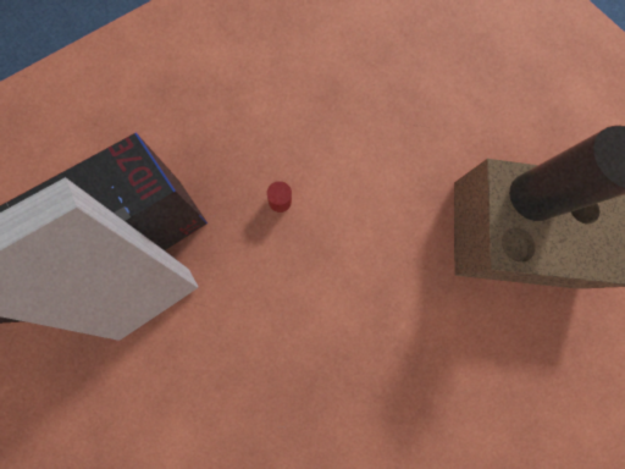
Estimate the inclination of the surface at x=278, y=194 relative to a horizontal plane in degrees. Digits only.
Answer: 0
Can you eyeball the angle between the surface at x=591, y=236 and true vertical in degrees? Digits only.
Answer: 90
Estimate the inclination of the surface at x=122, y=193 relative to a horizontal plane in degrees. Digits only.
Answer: 0
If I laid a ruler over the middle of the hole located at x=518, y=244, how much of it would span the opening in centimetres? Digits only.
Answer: 2.6
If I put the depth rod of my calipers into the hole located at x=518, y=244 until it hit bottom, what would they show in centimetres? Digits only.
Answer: 0.8
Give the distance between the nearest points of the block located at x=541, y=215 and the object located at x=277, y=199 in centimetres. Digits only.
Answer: 14.8
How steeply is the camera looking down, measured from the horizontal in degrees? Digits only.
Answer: 77
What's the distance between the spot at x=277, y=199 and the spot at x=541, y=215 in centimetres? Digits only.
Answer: 19.4
